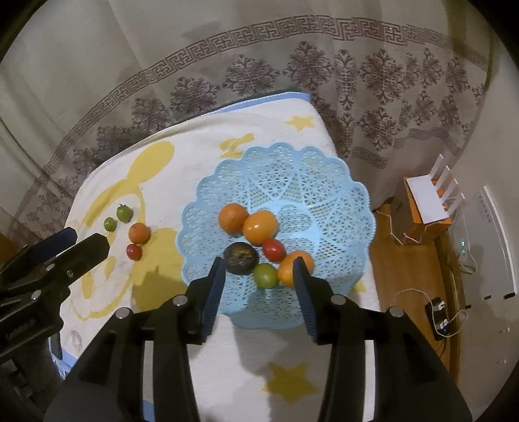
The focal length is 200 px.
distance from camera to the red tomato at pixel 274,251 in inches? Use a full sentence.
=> From where the picture was taken, the red tomato at pixel 274,251 is about 8.4 inches away.
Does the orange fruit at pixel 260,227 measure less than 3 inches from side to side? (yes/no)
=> yes
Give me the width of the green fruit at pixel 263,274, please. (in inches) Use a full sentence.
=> The true width of the green fruit at pixel 263,274 is 1.0 inches.
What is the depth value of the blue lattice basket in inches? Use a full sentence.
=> The blue lattice basket has a depth from the camera of 9.5 inches.
